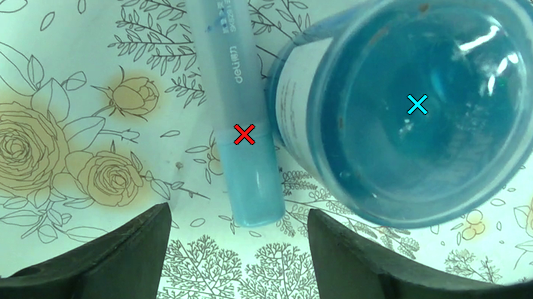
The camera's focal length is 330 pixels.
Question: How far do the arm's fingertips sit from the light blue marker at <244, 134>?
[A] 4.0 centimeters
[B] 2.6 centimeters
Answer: [A] 4.0 centimeters

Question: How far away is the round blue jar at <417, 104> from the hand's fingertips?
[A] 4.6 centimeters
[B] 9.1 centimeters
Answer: [B] 9.1 centimeters

